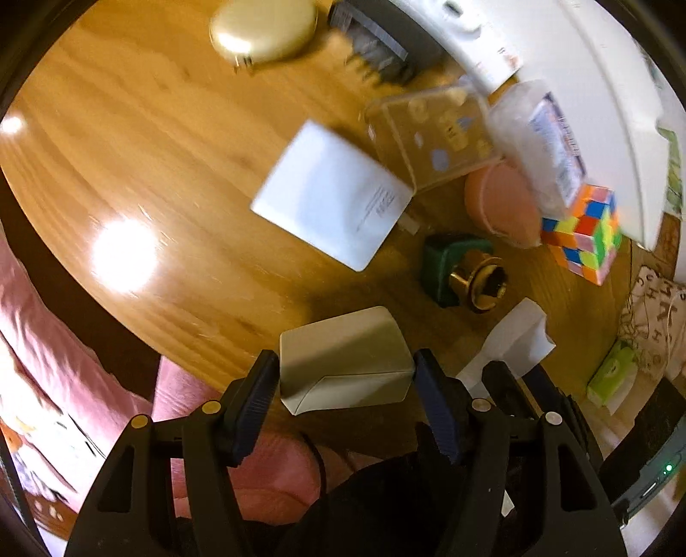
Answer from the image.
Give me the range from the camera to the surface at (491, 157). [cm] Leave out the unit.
13.0
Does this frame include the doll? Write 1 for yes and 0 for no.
0
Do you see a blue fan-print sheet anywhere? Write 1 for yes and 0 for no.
0
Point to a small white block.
(343, 360)
